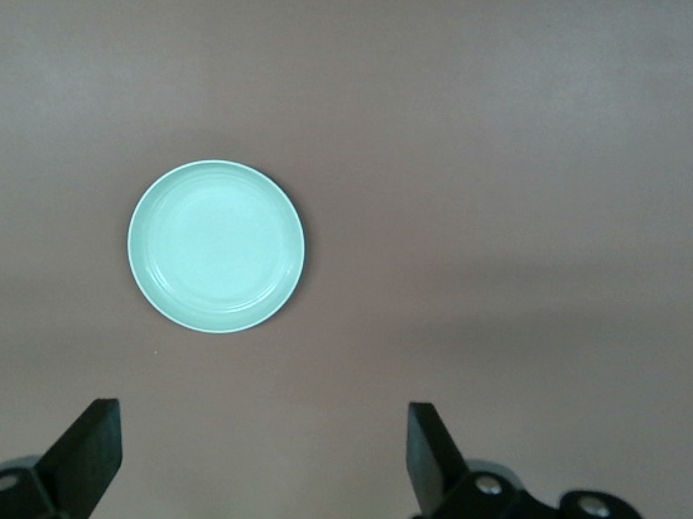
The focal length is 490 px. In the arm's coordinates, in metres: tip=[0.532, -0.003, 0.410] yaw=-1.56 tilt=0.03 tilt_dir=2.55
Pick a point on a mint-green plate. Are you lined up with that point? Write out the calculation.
Mint-green plate: at (215, 240)
Where the gripper would land: (294, 239)
Offset right in the image ≈ -0.092 m
Offset up in the image ≈ -0.002 m
Image right, in the arm's axes = (cos(yaw), sin(yaw)) = (cos(-1.56), sin(-1.56)) = (0.011, -1.000)
Image up, in the arm's axes = (-sin(yaw), cos(yaw)) = (1.000, 0.011)
Move = offset right * image right + offset up * image up = -0.092 * (0.011, -1.000) + (-0.002) * (1.000, 0.011) = (-0.003, 0.092) m
Target = tip + move = (0.532, -0.003) + (-0.003, 0.092) = (0.529, 0.089) m
Length of the move = sqrt((-0.003)^2 + 0.092^2) = 0.092 m
Lined up (within 0.02 m)? 0.092 >= 0.02, so no
